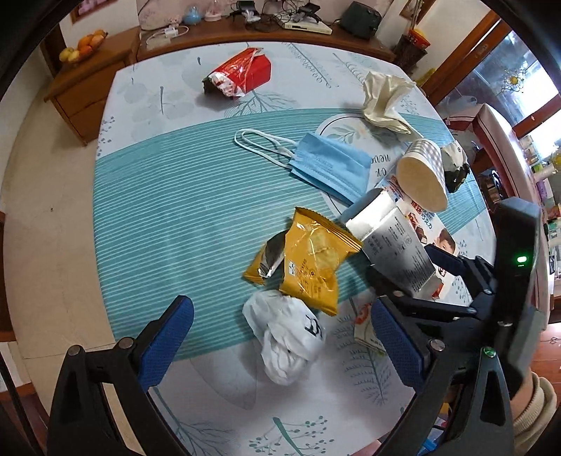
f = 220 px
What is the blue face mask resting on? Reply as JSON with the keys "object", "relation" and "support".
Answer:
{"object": "blue face mask", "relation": "on", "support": "table"}
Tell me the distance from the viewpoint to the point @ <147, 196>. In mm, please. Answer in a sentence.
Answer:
I'd say 175 millimeters.
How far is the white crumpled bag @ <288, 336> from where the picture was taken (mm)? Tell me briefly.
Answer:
Depth: 128 millimeters.
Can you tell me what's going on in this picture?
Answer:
A black gripper reaches over a table with a striped, leaf-patterned covering, scattered with wrappers, crumpled plastic, a paper cup and a blue face mask.
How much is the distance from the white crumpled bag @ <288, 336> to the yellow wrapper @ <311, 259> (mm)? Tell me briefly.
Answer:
Best guess: 63 millimeters.
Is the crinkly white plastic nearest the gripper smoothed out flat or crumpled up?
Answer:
crumpled up
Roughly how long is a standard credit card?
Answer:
A standard credit card is about 8.6 centimetres long.
